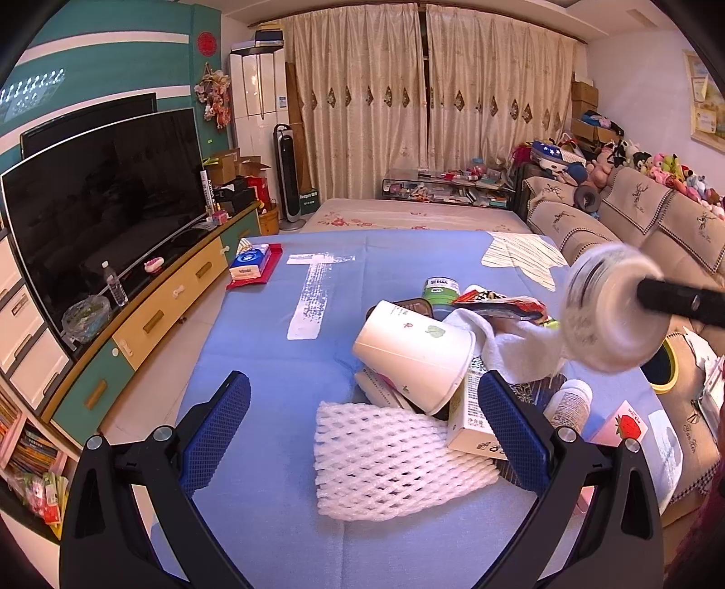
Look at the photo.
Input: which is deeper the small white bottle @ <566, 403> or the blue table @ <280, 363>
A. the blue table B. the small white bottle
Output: A
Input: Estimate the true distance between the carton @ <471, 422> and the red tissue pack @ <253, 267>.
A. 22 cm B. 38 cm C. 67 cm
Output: B
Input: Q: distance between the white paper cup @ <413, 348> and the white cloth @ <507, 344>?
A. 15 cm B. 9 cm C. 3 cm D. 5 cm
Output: B
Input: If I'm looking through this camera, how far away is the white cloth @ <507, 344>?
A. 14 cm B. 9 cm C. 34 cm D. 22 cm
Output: D
